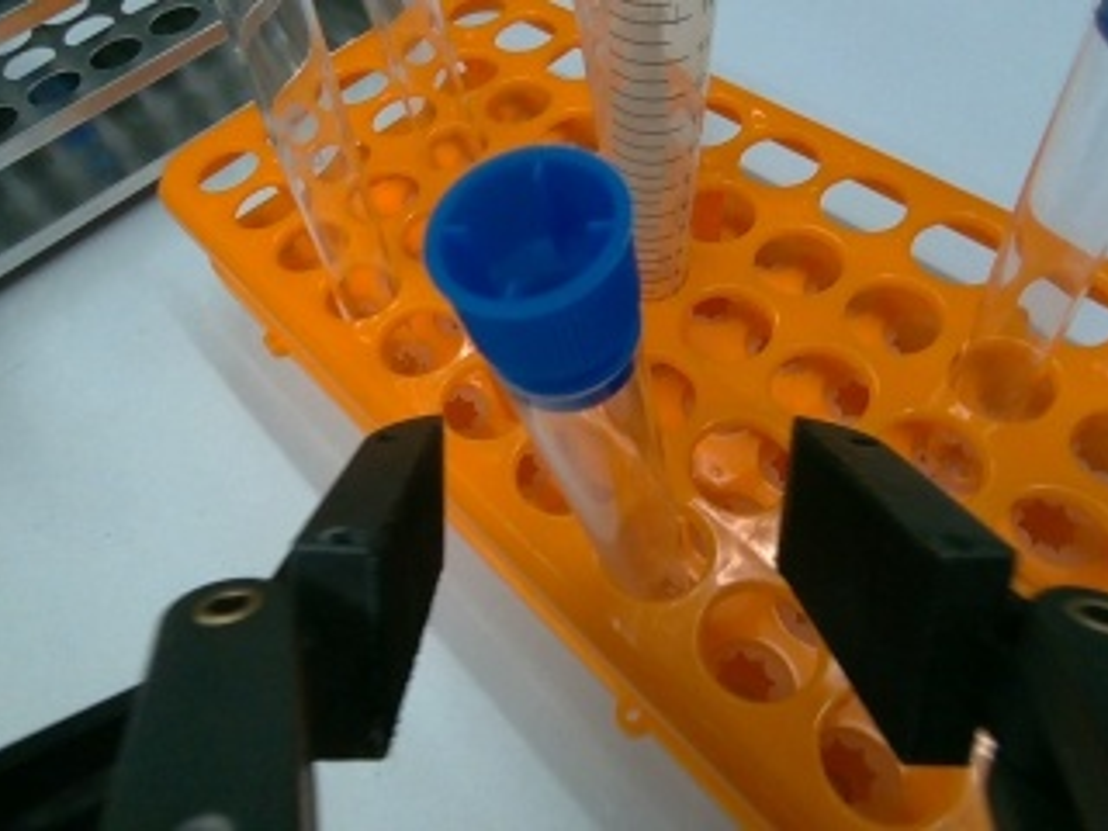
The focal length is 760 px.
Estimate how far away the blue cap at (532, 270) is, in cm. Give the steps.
Physical size: about 2.3 cm
Edge pixels: (518, 149), (549, 406)
Size in the image = sqrt((549 - 518)^2 + (406 - 149)^2) = 259 px
Distance from the camera = focal length * physical size / size in the image = 760 * 2.3 / 259 = 6.7 cm
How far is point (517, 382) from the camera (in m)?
0.069
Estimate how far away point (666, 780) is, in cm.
15.0
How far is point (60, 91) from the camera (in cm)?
25.5
